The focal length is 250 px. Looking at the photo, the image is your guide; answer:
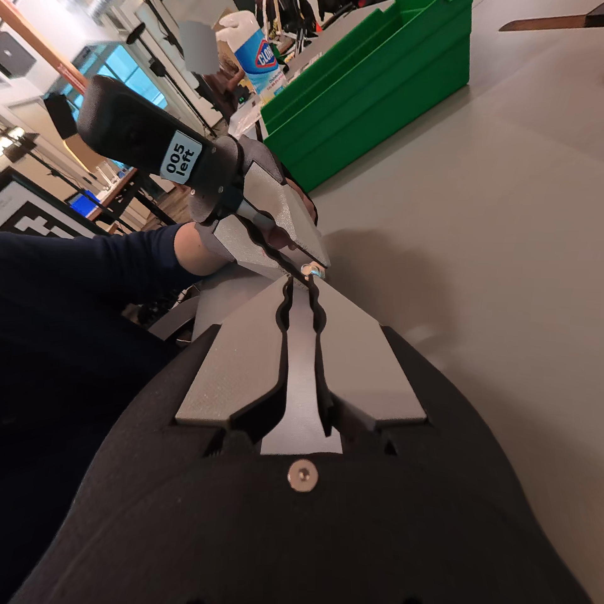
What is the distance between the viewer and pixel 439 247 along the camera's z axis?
224mm

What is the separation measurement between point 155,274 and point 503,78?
551 mm

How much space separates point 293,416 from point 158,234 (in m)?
0.368

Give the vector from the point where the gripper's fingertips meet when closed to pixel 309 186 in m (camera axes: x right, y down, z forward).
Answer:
(0.012, -0.171, 0.254)

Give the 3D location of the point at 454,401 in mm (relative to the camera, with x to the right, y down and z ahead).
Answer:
(41, 27, 68)

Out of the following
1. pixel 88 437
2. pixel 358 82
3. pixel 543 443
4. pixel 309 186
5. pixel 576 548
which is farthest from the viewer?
pixel 309 186

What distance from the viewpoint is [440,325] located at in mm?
187

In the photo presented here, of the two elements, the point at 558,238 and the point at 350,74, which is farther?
the point at 350,74

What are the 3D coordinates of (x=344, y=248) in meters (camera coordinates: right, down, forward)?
(0.049, -0.062, 0.292)

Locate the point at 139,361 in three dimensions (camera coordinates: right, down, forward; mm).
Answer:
(-240, 88, 375)

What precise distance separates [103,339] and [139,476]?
387mm

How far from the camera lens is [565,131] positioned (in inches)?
8.61

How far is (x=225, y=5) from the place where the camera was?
4498mm

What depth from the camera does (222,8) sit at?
447.7 centimetres

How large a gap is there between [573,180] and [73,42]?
6448 mm

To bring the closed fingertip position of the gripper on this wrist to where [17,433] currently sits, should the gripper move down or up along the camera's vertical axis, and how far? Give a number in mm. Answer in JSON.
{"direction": "down", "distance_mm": 145}

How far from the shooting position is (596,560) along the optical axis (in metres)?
0.103

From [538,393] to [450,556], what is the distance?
14.5 cm

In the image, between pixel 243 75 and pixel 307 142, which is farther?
pixel 243 75

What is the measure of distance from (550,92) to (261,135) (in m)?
0.793

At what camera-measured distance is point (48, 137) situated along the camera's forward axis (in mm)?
3676

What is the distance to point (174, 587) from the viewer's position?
3.7 centimetres

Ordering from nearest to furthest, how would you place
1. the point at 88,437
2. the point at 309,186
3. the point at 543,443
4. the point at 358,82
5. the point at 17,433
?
the point at 543,443 < the point at 17,433 < the point at 88,437 < the point at 358,82 < the point at 309,186

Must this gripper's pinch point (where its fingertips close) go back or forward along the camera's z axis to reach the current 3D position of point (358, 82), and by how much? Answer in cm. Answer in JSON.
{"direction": "forward", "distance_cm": 16.1}

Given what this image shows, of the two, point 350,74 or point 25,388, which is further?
point 350,74

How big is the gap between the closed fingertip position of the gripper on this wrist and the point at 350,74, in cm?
30.7

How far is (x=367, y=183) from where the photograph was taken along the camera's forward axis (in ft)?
1.114
